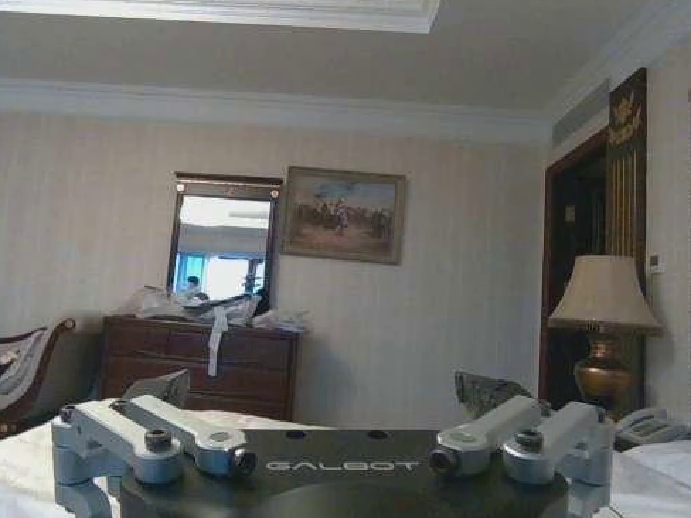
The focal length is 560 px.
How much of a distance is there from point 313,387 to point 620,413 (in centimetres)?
187.9

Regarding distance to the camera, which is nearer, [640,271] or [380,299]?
[640,271]

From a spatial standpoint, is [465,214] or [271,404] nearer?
[271,404]

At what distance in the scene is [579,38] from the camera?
2994 millimetres

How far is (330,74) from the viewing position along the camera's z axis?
3.53 m

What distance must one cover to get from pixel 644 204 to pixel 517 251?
123.3 centimetres

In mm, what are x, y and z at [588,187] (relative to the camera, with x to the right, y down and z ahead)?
(1575, -467, 3753)

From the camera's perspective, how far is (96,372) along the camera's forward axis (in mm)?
3481

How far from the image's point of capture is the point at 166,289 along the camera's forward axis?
11.313 ft

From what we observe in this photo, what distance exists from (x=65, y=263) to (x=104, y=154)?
82.6 cm

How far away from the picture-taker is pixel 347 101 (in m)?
3.91

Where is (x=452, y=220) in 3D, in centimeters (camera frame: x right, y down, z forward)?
(72.5, -26.6, 388.8)

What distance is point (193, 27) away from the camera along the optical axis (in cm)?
302.5

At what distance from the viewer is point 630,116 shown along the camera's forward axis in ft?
9.26

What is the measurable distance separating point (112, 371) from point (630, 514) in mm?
2935

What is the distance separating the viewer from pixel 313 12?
116.02 inches

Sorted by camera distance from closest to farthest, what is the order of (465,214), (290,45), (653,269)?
(653,269), (290,45), (465,214)

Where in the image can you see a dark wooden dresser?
(197, 365)
